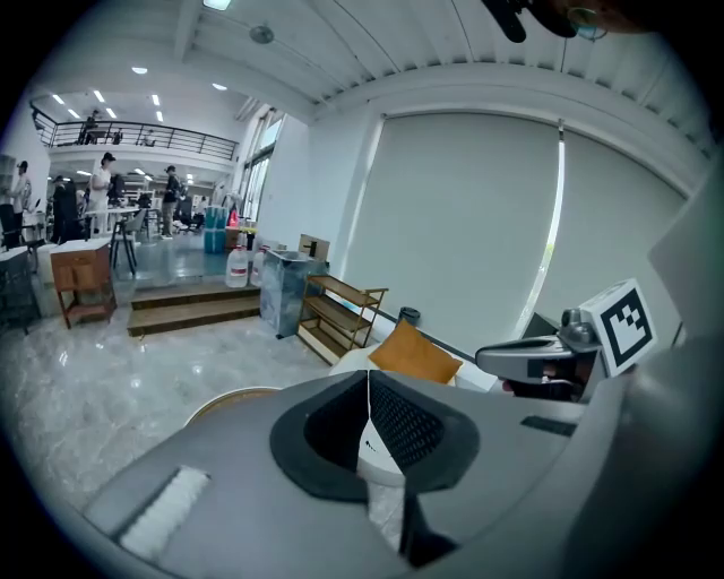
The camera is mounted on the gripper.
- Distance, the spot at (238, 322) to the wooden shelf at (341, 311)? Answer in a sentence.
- The real-world distance between the spot at (238, 322) and the wooden shelf at (341, 311) is approximately 114.6 cm.
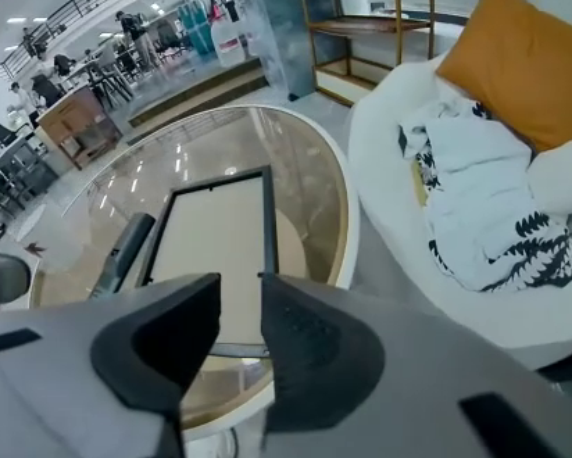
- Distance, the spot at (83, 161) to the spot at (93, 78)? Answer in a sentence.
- The real-world distance between the spot at (83, 161) and the spot at (93, 78) is approximately 101.3 cm.
